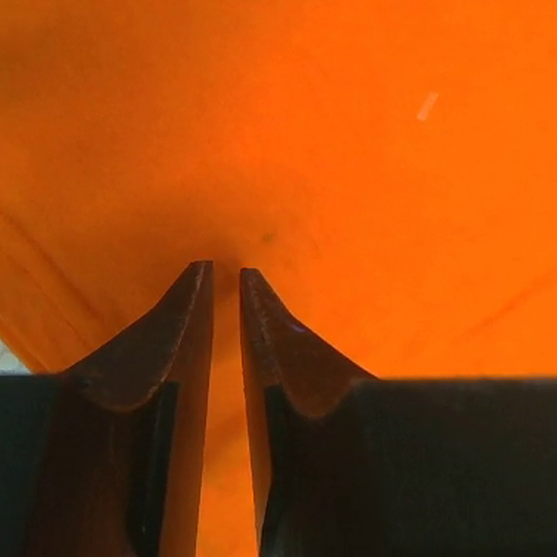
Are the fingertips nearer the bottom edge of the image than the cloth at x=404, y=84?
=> yes
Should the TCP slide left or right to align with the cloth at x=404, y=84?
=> right
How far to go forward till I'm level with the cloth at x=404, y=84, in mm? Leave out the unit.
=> 31
